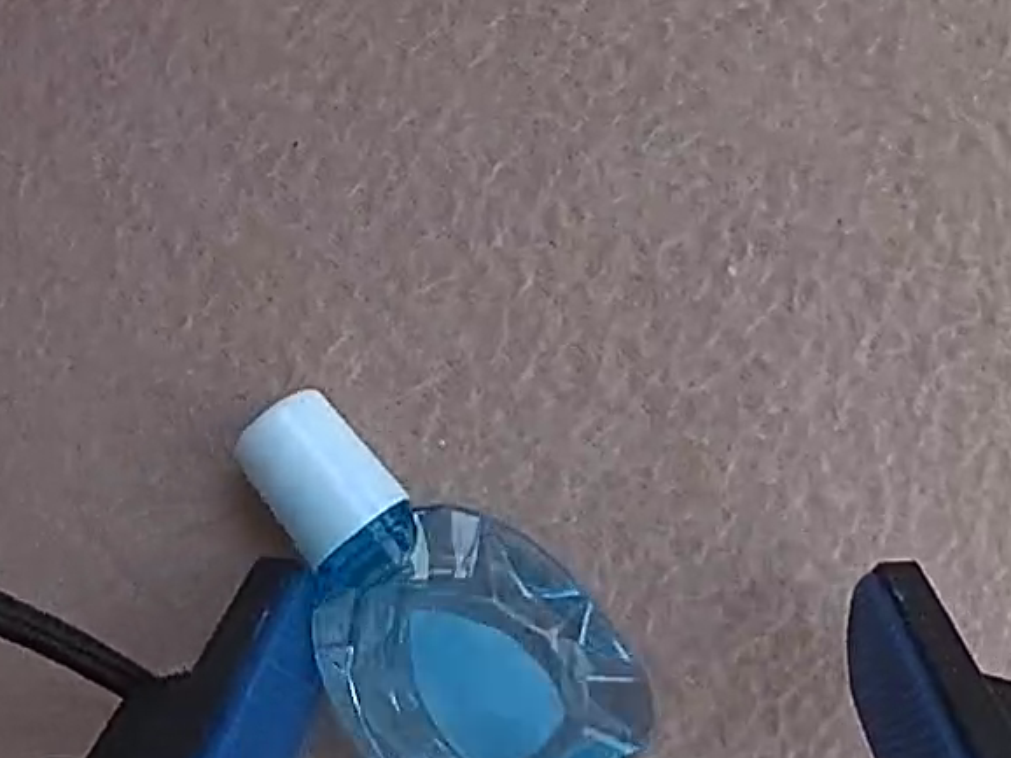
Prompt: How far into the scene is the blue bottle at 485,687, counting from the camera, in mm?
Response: 108 mm.

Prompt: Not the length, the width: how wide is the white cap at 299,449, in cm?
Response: 1.3 cm.

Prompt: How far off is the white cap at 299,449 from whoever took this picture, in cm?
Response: 11.7 cm.

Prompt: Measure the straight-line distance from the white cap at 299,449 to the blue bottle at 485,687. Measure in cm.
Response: 3.3 cm.

